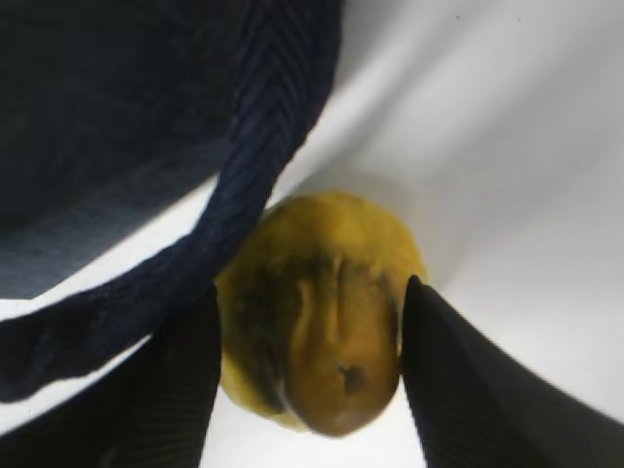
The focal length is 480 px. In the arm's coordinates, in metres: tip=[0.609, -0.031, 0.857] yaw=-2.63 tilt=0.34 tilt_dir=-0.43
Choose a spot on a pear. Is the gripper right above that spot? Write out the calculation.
Pear: pixel (313, 313)
Where the gripper would land: (309, 316)
Gap right in the image: about 0.003 m
Gap up in the image: about 0.004 m
Image right, in the arm's axes = (cos(yaw), sin(yaw)) = (cos(-2.63), sin(-2.63)) = (-0.872, -0.490)
Image up, in the arm's axes = (-sin(yaw), cos(yaw)) = (0.490, -0.872)
Move = gap right * image right + gap up * image up = 0.003 * (-0.872, -0.490) + 0.004 * (0.490, -0.872) = (-0.001, -0.005) m
Goal = tip + move = (0.609, -0.031) + (-0.001, -0.005) = (0.608, -0.036) m
Distance to move = sqrt((-0.001)^2 + (-0.005)^2) = 0.005 m
Lined up (within 0.02 m)? 0.005 < 0.02, so yes
